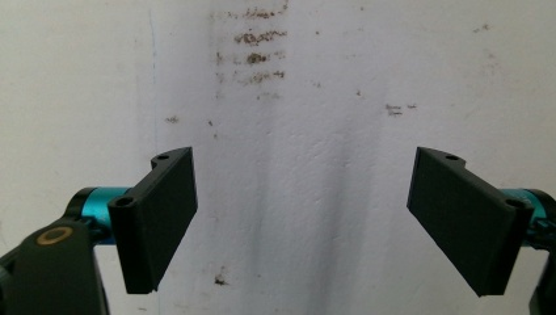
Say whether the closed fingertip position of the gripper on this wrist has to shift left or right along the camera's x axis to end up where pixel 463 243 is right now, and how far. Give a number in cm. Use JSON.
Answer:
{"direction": "right", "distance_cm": 4.1}

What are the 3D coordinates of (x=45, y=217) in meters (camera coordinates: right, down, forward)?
(-0.152, 0.040, 0.184)

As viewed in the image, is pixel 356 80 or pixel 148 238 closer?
pixel 148 238

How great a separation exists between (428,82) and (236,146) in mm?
111

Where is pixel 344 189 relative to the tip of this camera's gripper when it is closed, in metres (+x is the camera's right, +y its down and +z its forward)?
(0.028, 0.012, 0.050)

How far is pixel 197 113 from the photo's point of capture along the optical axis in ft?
0.546

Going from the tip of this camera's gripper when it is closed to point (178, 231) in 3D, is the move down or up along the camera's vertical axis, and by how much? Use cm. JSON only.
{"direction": "down", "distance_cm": 1.7}

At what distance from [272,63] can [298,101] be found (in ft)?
0.085

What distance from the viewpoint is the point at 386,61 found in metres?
0.153

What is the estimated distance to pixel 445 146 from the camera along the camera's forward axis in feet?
0.507

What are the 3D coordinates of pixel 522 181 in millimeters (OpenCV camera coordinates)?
(133, 14, 152)

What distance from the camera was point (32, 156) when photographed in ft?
0.593

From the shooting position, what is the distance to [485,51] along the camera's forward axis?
0.147m

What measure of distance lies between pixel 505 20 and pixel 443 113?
55 mm

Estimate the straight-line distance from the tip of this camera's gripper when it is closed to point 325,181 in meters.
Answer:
0.054

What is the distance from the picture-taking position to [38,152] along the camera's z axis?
18.0 centimetres

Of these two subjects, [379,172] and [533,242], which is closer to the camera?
[533,242]

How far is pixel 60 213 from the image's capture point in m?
0.183

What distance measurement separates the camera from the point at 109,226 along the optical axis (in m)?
0.074

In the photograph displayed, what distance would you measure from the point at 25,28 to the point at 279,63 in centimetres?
15.8

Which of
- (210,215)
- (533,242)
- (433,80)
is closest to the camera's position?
(533,242)

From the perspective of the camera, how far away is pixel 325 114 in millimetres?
159

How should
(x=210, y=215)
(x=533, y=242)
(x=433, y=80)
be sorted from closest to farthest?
(x=533, y=242), (x=433, y=80), (x=210, y=215)

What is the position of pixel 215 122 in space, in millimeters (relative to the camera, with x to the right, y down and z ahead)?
(-36, -20, 166)

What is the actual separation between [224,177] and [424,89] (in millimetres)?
122

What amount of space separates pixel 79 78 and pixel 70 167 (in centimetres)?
5.6
